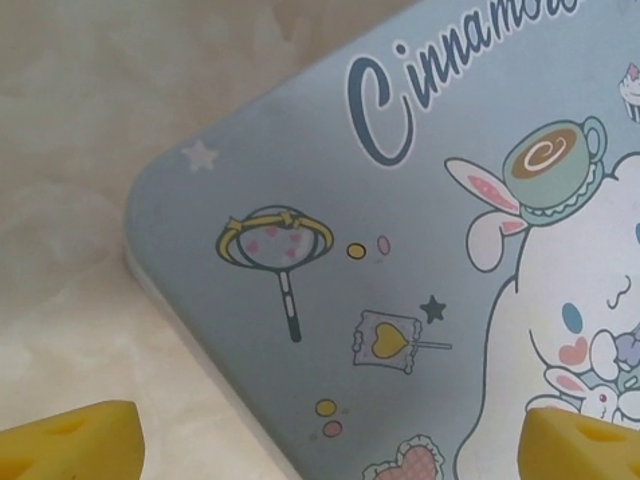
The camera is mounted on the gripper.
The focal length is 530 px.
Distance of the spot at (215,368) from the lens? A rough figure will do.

4 inches

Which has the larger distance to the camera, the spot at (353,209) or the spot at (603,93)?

The spot at (603,93)

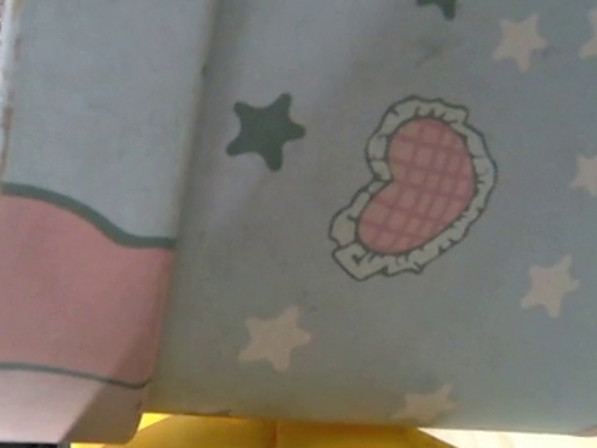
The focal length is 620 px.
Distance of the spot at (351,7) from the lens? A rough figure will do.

2 inches

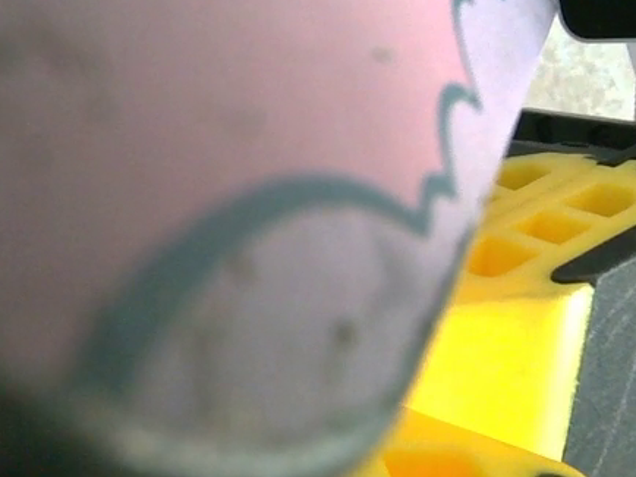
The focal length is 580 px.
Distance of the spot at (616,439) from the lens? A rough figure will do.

4 inches

